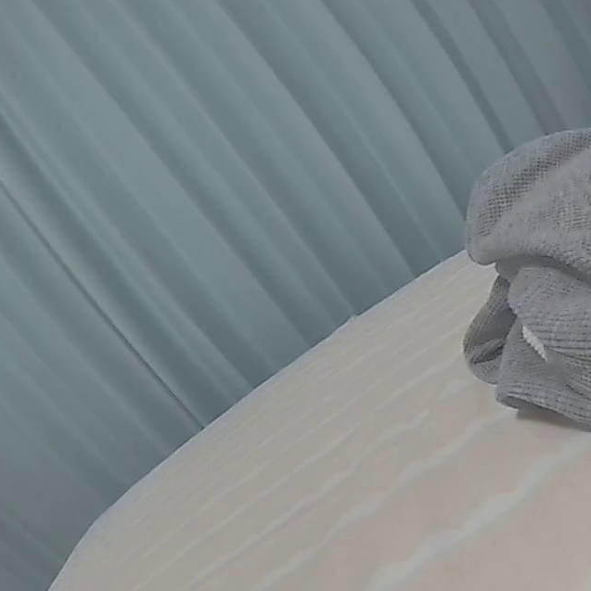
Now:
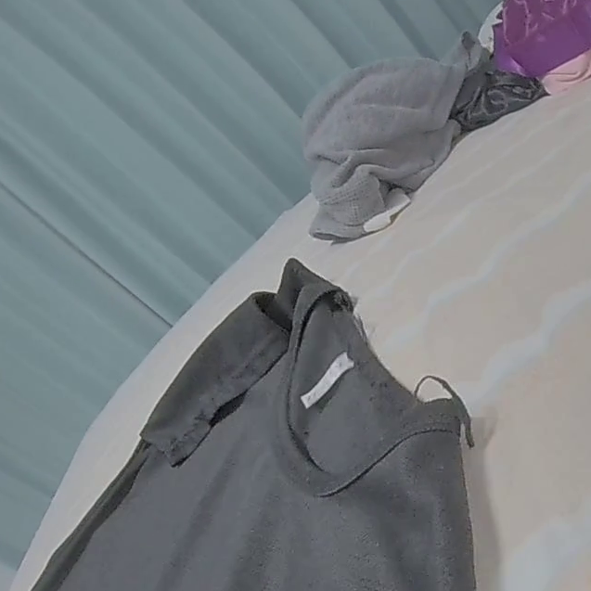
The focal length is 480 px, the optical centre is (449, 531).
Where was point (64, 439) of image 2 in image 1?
[62, 521]
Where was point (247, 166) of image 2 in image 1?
[307, 256]
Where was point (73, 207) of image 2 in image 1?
[109, 269]
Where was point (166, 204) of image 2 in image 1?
[211, 284]
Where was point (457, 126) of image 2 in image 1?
out of view
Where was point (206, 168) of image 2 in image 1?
[261, 251]
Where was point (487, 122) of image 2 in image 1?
out of view
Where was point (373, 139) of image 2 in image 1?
out of view
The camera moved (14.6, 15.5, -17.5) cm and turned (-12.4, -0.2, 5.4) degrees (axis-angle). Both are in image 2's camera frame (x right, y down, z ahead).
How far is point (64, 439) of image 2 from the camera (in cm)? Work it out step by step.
In image 1: (62, 521)
Lens distortion: too large to triangulate
Estimated depth: about 162.3 cm
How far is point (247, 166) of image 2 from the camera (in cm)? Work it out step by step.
In image 1: (307, 256)
Lens distortion: too large to triangulate
Estimated depth: about 117.3 cm
